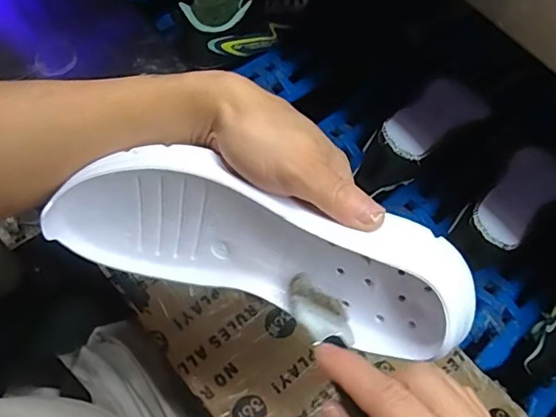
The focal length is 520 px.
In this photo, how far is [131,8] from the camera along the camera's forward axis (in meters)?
0.78

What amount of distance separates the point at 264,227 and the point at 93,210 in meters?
0.12

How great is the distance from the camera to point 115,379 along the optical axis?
0.56m

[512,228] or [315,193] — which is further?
[512,228]

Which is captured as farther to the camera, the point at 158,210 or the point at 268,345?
the point at 268,345

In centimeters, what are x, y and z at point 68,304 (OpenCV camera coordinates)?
(-44.4, 20.4, 109.4)

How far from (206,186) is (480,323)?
41.3 centimetres

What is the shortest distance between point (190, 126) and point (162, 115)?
0.02m

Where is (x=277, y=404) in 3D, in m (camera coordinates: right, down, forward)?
(-0.001, 0.196, 0.517)

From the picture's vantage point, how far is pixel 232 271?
0.36 m

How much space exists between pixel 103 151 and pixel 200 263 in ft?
0.33

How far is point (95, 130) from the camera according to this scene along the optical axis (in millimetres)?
332

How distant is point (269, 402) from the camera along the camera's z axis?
0.52 meters

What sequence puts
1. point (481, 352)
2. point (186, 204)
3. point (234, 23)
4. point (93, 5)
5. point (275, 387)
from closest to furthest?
point (186, 204) → point (275, 387) → point (481, 352) → point (234, 23) → point (93, 5)

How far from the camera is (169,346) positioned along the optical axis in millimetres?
536

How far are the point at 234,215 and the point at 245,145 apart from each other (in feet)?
0.19

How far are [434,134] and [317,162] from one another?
37.4 centimetres

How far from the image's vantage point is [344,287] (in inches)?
13.42

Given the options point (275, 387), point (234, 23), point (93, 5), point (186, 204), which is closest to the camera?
point (186, 204)

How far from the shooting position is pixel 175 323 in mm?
546

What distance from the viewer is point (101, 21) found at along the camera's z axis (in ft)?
2.54

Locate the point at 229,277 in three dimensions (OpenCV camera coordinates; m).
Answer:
(-0.034, 0.048, 0.361)
